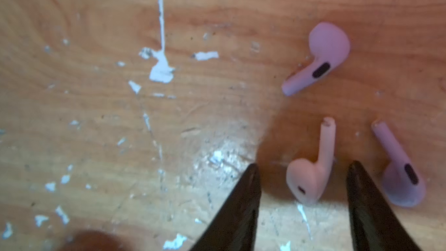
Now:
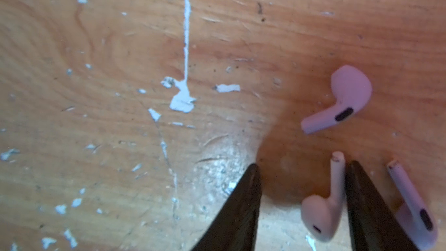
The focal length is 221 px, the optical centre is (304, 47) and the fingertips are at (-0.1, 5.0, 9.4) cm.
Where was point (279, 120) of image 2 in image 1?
[260, 85]
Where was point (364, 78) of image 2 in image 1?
[340, 33]
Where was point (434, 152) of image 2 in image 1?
[420, 109]
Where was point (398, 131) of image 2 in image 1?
[382, 90]
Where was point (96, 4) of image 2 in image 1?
out of view
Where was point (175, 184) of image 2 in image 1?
[160, 156]
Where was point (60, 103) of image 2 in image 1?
[40, 81]
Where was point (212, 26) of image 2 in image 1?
out of view
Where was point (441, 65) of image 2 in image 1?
[423, 18]
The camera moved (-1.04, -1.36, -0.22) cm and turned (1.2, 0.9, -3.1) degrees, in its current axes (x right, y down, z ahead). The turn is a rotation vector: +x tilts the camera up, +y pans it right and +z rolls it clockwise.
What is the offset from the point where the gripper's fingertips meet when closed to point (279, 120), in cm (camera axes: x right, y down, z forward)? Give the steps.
In image 1: (260, 85)
Lens distortion: small
Corrected for the turn = (260, 85) rotated by (-1.2, -0.9, 3.1) degrees = (254, 87)
Disparity in y = 87 - 120 = -33 px
Pixels from centre = 87 - 47 = 40 px
Depth = (focal length * move down - pixels from centre * move ahead) / disparity = (221 * (-1.36) - 40 * (-0.22)) / (-33) = (-300.56 - (-8.8)) / (-33) = -291.76 / (-33) = 8.8 cm
Right of the camera ≈ -1.0 cm
Down from the camera ≈ 2.7 cm
Offset = (right, down, depth) - fingertips = (-1.0, 2.7, 8.8) - (-0.1, 5.0, 9.4) = (-0.9, -2.3, -0.6) cm
Between the fingers? no
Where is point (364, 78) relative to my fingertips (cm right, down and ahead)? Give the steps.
In image 1: (340, 33)
Lens distortion: small
Corrected for the turn = (340, 33) rotated by (-1.2, -0.9, 3.1) degrees = (337, 40)
Disparity in y = 40 - 78 = -38 px
Pixels from centre = 40 - 47 = -7 px
Depth = (focal length * move down - pixels from centre * move ahead) / disparity = (221 * (-1.36) - (-7) * (-0.22)) / (-38) = (-300.56 - 1.54) / (-38) = -302.1 / (-38) = 8.0 cm
Right of the camera = (x - centre x) * depth / focal length = (364 - 304) * 8.0 / 221 = 2.2 cm
Down from the camera = (y - centre y) * depth / focal length = (78 - 47) * 8.0 / 221 = 1.1 cm
Offset = (right, down, depth) - fingertips = (2.2, 1.1, 8.0) - (-0.1, 5.0, 9.4) = (2.3, -3.9, -1.4) cm
Between the fingers? no
